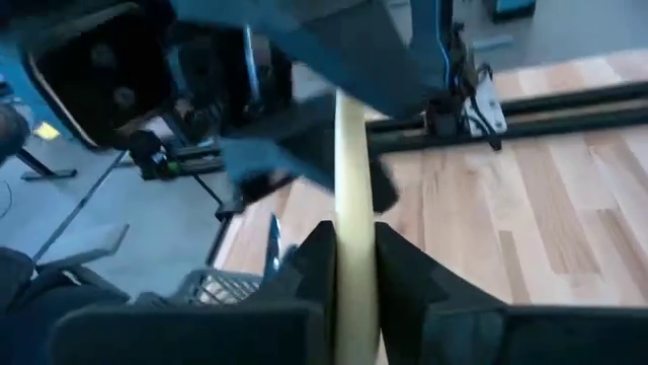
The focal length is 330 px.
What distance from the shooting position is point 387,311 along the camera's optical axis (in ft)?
0.27

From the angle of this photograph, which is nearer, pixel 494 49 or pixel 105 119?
pixel 105 119

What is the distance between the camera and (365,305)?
8.0 centimetres

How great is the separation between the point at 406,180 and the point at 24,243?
8.225ft

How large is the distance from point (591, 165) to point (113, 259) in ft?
6.29

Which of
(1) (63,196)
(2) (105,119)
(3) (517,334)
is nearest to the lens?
(3) (517,334)

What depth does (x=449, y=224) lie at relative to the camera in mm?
426

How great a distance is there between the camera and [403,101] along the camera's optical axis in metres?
0.09

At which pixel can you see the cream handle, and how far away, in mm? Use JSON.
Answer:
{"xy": [353, 219], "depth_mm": 91}

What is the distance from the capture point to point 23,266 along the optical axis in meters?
0.72

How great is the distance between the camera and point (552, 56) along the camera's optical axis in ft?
5.67

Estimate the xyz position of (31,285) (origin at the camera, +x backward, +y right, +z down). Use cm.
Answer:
(-69.6, -62.0, 22.6)

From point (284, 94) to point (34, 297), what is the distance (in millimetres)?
842

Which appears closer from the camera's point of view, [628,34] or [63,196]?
[628,34]

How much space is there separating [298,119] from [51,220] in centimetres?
264.9

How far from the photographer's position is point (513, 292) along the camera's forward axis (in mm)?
347

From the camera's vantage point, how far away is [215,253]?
0.52 meters

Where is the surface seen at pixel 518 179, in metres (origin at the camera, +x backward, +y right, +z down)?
(-0.438, 0.264, 0.000)
